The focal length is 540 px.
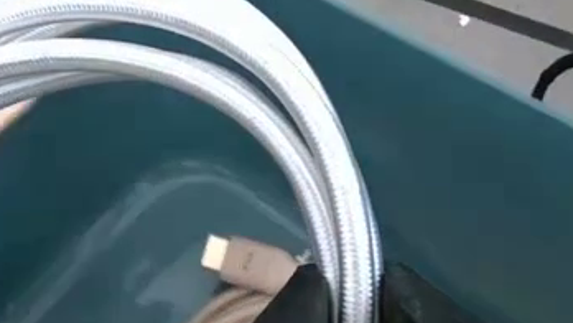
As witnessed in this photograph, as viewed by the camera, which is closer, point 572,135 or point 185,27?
point 185,27

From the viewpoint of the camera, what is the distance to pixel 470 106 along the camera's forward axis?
0.494 ft

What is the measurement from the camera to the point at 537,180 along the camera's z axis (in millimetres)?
152

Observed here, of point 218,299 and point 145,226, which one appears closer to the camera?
point 218,299

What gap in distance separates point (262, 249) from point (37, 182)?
93mm

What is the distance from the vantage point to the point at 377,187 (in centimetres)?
19.4

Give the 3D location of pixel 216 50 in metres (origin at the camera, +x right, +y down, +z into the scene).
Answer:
(-0.014, -0.022, 0.108)

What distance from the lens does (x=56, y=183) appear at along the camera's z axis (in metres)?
0.218

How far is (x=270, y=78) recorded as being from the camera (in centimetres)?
10.3

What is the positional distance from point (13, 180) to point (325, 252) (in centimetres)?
15.0

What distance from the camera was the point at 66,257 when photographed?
0.237 metres

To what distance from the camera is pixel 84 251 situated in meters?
0.241

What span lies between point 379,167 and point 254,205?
0.278 feet

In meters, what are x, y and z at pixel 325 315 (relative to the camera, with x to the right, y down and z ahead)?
(0.006, 0.023, 0.078)

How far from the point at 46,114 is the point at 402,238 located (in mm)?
141

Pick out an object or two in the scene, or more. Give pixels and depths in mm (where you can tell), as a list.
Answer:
- pale connector plug (236, 259): 218 mm
- white braided cable (63, 140)

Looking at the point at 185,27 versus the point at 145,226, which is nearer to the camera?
the point at 185,27

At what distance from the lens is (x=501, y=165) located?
0.513ft
